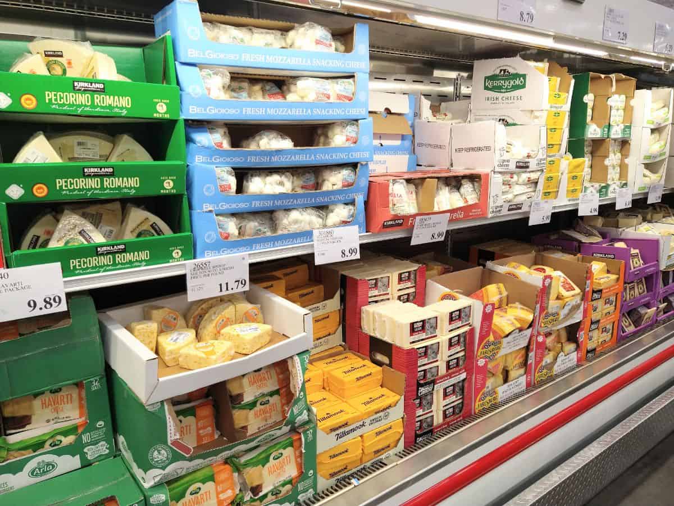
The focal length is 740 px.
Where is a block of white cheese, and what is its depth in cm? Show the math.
Pixel: (81, 145)
Edge pixels: (49, 143), (112, 147)
Apparent size = √((112 - 49)² + (147 - 143)²) = 63 px
Real size ≈ 13.4 cm
Distance = focal length × real size / apparent size = 740 × 13.4 / 63 = 157.4 cm
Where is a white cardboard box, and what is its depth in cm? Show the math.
Pixel: (185, 380)
Edge pixels: (106, 360), (310, 329)
Apparent size = √((310 - 106)² + (360 - 329)²) = 206 px
Real size ≈ 42.2 cm
Distance = focal length × real size / apparent size = 740 × 42.2 / 206 = 151.6 cm
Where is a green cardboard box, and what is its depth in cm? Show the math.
Pixel: (164, 434)
Edge pixels: (118, 444), (308, 407)
Apparent size = √((308 - 118)² + (444 - 407)²) = 194 px
Real size ≈ 38.7 cm
Distance = focal length × real size / apparent size = 740 × 38.7 / 194 = 147.6 cm
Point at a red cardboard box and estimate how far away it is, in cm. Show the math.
Pixel: (424, 199)
Edge pixels: (367, 206), (488, 190)
Apparent size = √((488 - 367)² + (206 - 190)²) = 122 px
Real size ≈ 31.0 cm
Distance = focal length × real size / apparent size = 740 × 31.0 / 122 = 188.0 cm
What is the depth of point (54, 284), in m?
1.39
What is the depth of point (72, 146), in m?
1.56
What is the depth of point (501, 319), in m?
2.09
